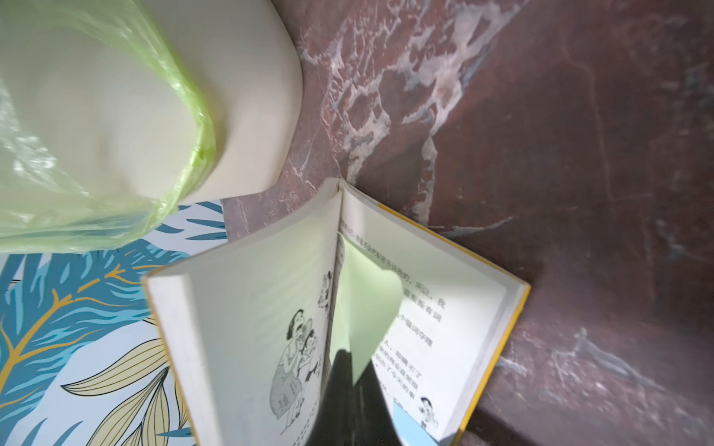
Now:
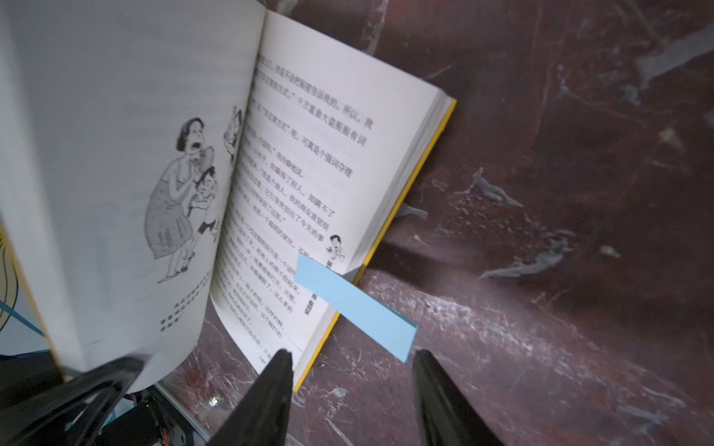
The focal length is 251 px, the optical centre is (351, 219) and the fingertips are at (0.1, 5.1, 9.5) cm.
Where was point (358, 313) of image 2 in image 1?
out of view
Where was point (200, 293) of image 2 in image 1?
[310, 423]
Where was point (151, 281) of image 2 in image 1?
[276, 436]
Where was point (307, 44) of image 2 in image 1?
[379, 225]
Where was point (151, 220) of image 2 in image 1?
[273, 395]
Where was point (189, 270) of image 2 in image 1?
[301, 413]
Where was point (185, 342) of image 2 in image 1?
out of view
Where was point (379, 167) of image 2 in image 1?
[459, 348]
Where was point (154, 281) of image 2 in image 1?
[278, 434]
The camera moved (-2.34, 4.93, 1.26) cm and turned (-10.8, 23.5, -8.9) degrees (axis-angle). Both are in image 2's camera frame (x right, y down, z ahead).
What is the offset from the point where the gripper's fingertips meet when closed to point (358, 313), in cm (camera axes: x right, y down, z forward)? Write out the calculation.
In image 1: out of view, so can't triangulate
Depth by eye: about 12.8 cm
Right of the camera: about 0.4 cm
Down from the camera: about 4.5 cm
From the fingertips = (right, down, depth) - fingertips = (0.4, 4.5, 12.8) - (0.1, 5.1, 9.5) = (0.3, -0.6, 3.3) cm
Is that point where the fingertips would close? no
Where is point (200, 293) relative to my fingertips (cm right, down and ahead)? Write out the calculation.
In image 1: (310, 423)
Lens distortion: small, but non-square pixels can throw off triangulation
Depth by eye: about 17.0 cm
Right of the camera: about -10.2 cm
Down from the camera: about 4.7 cm
From the fingertips = (right, down, depth) - fingertips = (-10.2, 4.7, 17.0) - (0.1, 5.1, 9.5) = (-10.3, -0.4, 7.5) cm
Is that point where the fingertips would close? no
